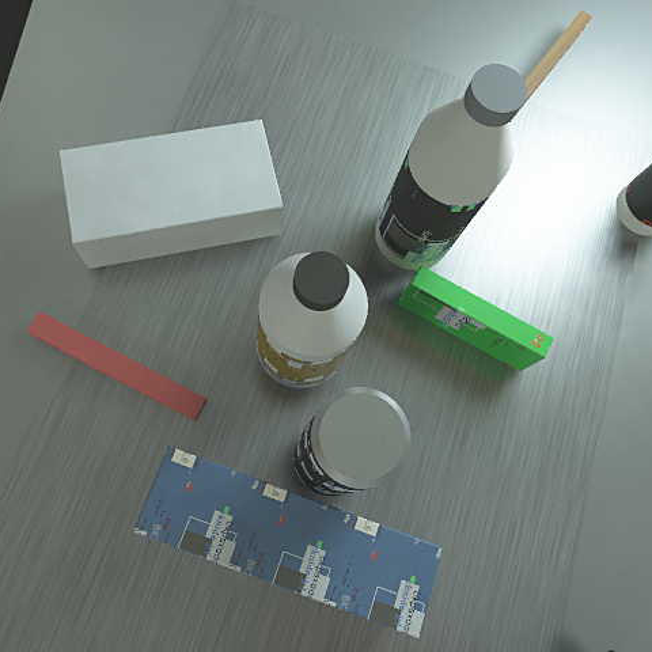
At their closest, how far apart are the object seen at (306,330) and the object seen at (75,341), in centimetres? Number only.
5

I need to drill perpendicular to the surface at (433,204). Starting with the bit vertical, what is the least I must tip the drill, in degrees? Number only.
90

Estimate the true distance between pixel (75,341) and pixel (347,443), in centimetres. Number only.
23

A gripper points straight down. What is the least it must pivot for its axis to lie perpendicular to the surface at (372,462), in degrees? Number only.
0

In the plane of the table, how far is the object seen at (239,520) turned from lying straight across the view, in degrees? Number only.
19

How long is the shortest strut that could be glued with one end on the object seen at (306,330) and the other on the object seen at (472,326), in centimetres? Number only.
5

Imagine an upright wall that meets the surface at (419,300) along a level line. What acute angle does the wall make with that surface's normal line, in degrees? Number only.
90

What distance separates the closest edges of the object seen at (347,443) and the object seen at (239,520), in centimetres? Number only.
1

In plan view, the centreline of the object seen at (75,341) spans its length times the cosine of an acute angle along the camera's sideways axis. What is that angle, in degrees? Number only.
26

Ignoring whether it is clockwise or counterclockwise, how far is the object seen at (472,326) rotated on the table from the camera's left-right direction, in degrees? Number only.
29

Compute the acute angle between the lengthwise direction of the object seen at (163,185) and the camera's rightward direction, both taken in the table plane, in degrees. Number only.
14

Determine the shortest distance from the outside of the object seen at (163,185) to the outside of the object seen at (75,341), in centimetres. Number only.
5

